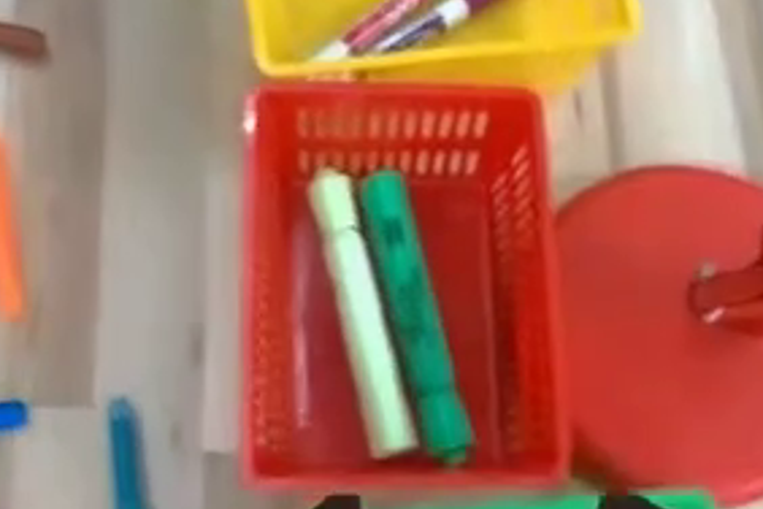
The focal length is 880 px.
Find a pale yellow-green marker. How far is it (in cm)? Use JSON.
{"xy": [385, 415], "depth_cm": 33.8}
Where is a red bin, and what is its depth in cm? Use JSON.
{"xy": [458, 134], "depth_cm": 35.3}
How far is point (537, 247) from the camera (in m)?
0.33
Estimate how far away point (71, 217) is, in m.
0.37
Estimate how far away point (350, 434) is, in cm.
35.3
